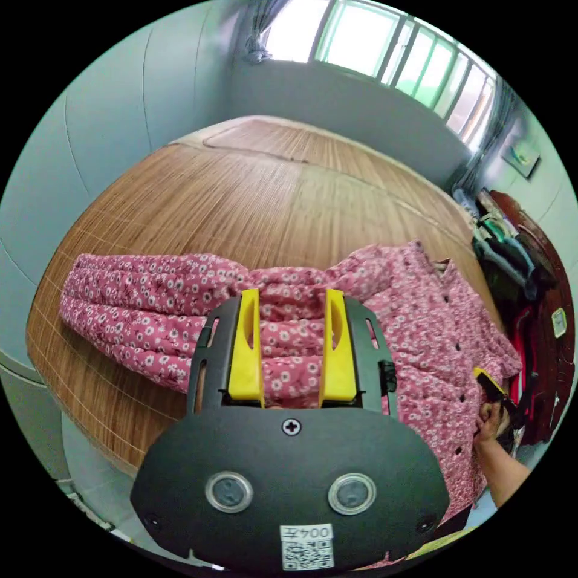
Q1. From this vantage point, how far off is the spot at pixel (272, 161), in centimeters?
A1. The depth is 48.4 cm.

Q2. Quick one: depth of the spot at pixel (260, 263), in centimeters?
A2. I'd estimate 28.6 cm.

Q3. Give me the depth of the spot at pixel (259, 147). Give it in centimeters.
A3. Its depth is about 54.3 cm.

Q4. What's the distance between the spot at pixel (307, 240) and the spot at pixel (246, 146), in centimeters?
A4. They're about 55.9 cm apart.

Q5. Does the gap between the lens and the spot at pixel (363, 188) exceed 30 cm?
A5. Yep

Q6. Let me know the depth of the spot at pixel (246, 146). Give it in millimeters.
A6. The camera is 538 mm from the spot at pixel (246, 146).

